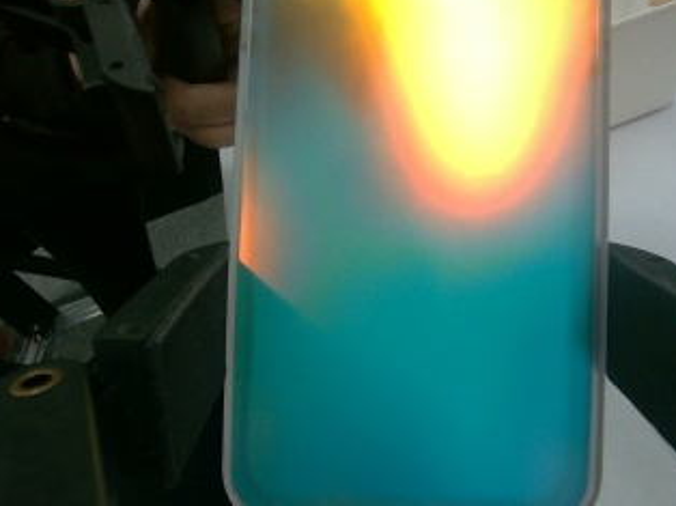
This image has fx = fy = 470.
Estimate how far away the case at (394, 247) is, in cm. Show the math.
True size ≈ 6.3 cm
Edge pixels: (230, 246), (605, 249)
Size in the image = √((605 - 230)² + (249 - 246)²) = 375 px
Distance from the camera = focal length · true size / size in the image = 470 · 6.3 / 375 = 7.9 cm
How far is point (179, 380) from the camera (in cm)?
6.4
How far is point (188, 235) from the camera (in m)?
1.684
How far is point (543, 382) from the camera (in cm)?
7.8
